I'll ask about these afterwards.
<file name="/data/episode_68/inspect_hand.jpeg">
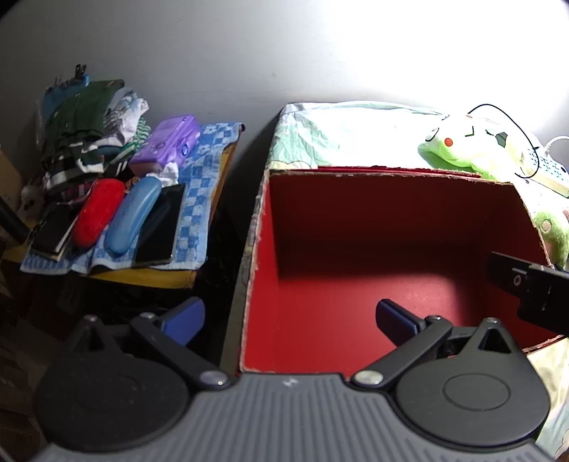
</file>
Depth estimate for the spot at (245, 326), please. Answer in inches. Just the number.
6.4
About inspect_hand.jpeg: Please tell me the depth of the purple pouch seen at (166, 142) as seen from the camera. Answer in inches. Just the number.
17.8
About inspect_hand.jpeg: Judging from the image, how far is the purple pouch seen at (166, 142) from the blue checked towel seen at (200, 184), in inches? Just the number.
4.5
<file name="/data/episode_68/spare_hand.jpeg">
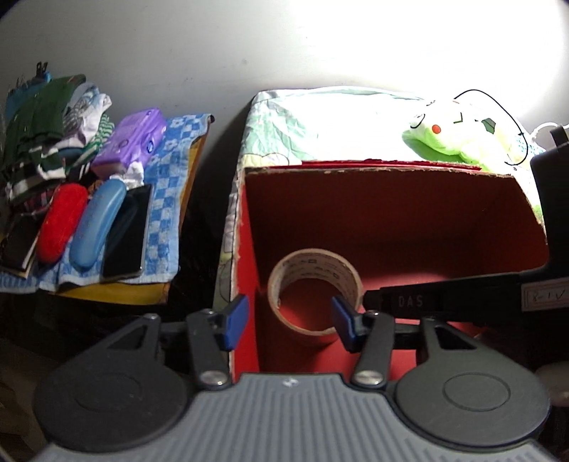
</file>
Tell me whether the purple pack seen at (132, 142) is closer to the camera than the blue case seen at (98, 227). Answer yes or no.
No
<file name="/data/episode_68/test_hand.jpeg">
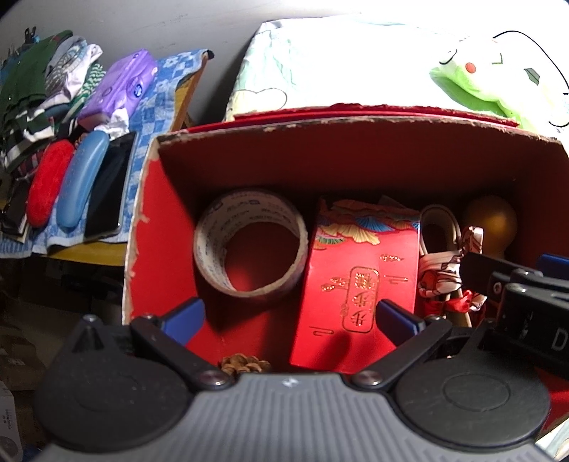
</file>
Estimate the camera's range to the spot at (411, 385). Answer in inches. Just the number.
2.1
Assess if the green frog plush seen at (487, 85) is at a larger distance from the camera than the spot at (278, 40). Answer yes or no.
No
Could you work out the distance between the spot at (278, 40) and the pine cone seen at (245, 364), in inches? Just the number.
17.9
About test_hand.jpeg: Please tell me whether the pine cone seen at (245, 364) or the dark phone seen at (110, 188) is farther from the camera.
dark phone
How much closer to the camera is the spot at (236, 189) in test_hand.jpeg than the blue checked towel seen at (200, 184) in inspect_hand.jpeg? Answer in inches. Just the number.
10.6
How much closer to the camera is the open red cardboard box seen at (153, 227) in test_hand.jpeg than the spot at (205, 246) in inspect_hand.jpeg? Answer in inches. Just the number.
10.1
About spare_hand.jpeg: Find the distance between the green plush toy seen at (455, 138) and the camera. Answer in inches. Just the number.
14.4
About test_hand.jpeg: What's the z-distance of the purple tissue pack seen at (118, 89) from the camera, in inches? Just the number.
12.0
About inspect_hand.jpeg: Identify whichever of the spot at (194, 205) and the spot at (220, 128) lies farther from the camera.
spot at (220, 128)
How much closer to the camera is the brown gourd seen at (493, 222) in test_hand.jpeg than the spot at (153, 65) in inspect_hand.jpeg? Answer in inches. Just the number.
13.1
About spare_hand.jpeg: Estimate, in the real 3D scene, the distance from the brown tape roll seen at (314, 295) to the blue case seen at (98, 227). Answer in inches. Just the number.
12.8
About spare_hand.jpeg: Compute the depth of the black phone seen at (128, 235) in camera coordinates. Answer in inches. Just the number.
13.4
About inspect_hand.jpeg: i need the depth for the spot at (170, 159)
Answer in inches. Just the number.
18.0
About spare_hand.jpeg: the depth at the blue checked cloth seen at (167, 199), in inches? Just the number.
15.0
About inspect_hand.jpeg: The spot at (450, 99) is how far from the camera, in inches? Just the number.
20.6
